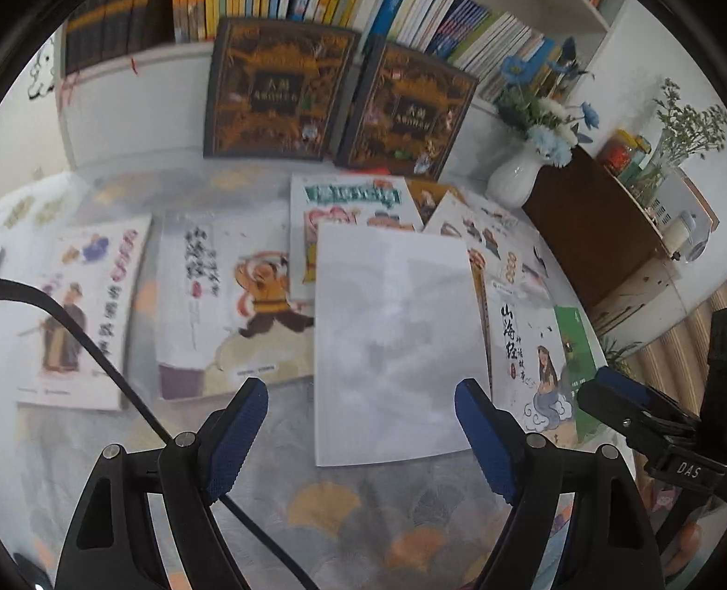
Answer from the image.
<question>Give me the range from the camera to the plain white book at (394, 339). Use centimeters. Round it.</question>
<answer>26</answer>
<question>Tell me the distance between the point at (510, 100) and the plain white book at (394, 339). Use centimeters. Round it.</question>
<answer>52</answer>
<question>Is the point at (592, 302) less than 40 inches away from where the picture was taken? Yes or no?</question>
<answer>Yes</answer>
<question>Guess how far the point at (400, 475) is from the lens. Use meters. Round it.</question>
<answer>0.21</answer>
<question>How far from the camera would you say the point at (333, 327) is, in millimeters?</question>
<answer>246</answer>
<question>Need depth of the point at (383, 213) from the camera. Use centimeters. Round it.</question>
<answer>35</answer>
